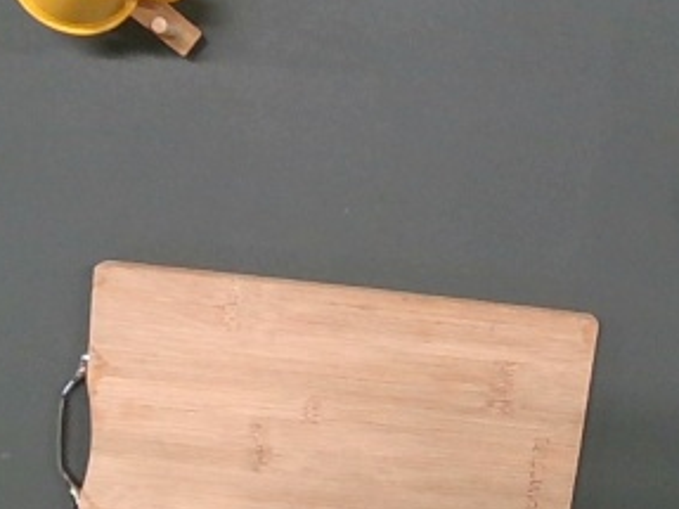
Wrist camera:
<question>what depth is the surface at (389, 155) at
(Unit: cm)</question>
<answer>Its depth is about 59.7 cm.</answer>
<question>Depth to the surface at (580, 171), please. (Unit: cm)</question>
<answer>Looks like 59.3 cm.</answer>
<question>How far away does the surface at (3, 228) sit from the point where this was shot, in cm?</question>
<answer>Somewhere near 61.3 cm.</answer>
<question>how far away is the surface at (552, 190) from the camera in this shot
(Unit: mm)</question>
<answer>About 596 mm from the camera.</answer>
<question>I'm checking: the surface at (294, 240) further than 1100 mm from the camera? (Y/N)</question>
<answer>N</answer>
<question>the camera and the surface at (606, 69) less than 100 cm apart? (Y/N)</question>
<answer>Y</answer>
